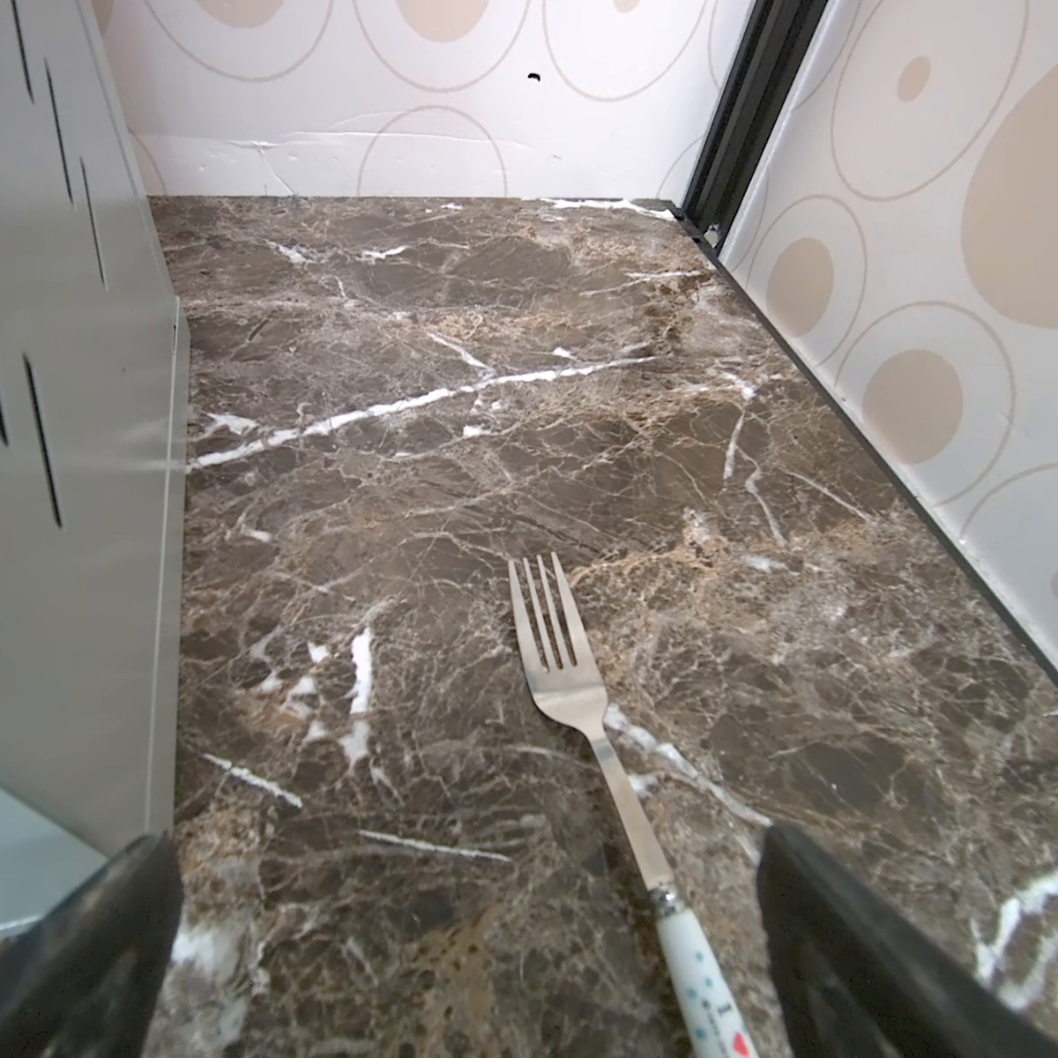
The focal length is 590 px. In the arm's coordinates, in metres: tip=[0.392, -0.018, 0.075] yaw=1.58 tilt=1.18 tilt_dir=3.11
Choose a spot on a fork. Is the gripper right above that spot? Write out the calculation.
Fork: pixel (559, 663)
Going straight down, the gripper lands at: (438, 931)
Offset right in the picture: about 0.037 m
Offset up in the picture: about 0.067 m
Picture right, in the arm's axes = (cos(yaw), sin(yaw)) = (cos(1.58), sin(1.58)) = (-0.009, 1.000)
Picture up, in the arm's axes = (-sin(yaw), cos(yaw)) = (-1.000, -0.009)
Move = offset right * picture right + offset up * picture up = 0.037 * (-0.009, 1.000) + 0.067 * (-1.000, -0.009) = (-0.067, 0.036) m
Goal = tip + move = (0.392, -0.018) + (-0.067, 0.036) = (0.325, 0.018) m
Length of the move = sqrt((-0.067)^2 + 0.036^2) = 0.076 m
Lined up (within 0.02 m)? 0.076 >= 0.02, so no
